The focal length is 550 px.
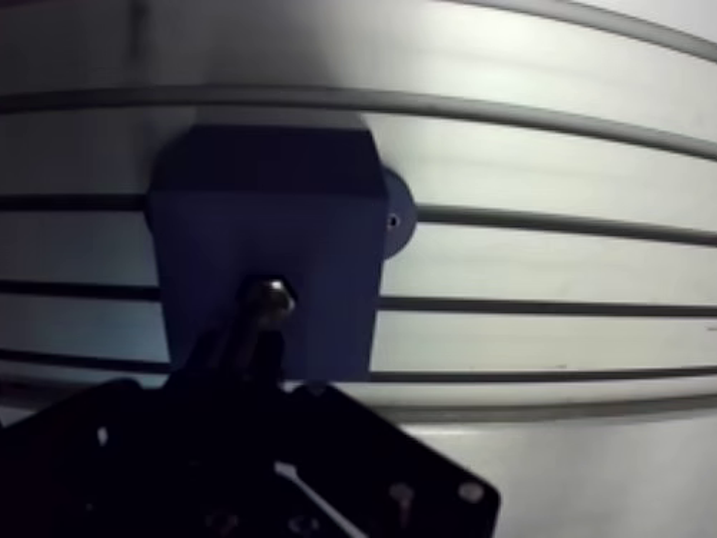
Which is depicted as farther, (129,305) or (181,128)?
(129,305)

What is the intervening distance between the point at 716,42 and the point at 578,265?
0.448ft

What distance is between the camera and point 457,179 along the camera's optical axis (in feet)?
0.787

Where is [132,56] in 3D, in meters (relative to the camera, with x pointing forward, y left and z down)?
(0.200, 0.092, -0.088)

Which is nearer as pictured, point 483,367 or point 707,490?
point 483,367

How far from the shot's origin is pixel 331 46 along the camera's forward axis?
206mm

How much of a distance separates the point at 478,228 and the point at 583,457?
0.647 ft

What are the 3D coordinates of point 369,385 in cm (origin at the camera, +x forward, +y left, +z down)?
(30.3, -0.7, 6.5)

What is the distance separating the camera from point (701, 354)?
0.310 m

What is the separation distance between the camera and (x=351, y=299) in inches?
7.24

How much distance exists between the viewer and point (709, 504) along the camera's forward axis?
15.90 inches

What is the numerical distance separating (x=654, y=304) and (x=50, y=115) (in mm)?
329

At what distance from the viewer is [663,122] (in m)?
0.227

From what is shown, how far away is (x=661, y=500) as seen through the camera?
15.13 inches

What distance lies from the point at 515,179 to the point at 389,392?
0.140m

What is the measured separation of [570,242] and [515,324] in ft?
0.177

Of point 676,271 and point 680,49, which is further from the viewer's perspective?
point 676,271

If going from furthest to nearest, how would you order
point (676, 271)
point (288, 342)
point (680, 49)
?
point (676, 271) > point (680, 49) > point (288, 342)

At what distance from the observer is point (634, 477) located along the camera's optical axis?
359 mm

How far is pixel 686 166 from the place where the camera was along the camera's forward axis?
0.239 m

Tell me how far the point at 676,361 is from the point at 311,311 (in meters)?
0.260

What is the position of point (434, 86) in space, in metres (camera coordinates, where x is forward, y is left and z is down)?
(0.216, -0.031, -0.075)

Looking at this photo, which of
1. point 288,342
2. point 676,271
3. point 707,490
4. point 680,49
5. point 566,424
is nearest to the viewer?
point 288,342
